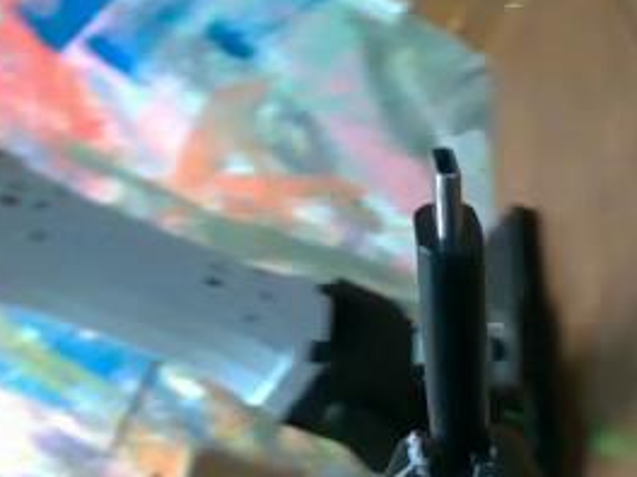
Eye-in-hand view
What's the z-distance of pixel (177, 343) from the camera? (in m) 0.421 metres or so.
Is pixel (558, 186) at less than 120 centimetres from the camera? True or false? True
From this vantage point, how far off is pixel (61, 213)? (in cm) The camera is 41.2 centimetres from pixel (61, 213).
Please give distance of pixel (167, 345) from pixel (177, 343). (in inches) Looks like 0.2 inches.
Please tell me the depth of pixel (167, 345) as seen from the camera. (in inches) Around 16.6 inches.
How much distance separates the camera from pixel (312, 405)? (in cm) Close to 43.8 centimetres.
